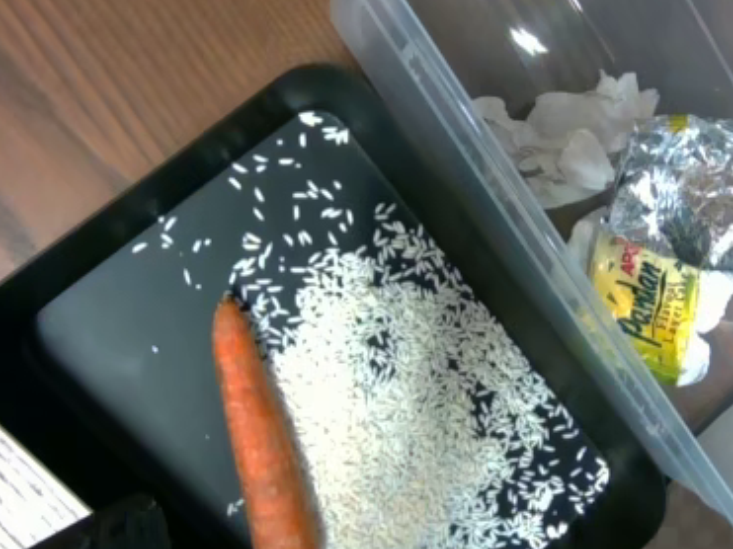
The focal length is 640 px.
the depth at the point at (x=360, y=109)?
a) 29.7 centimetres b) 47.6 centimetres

a)

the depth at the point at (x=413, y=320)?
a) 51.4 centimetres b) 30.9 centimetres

b)

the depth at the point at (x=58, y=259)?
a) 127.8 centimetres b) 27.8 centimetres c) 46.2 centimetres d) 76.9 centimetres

b)

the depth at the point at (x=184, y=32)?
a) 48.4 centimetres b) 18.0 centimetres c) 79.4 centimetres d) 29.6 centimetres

d)

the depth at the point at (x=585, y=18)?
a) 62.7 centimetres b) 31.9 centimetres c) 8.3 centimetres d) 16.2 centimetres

b)

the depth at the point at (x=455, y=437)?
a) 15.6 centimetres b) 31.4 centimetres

b)

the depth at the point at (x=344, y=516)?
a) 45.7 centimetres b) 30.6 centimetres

b)

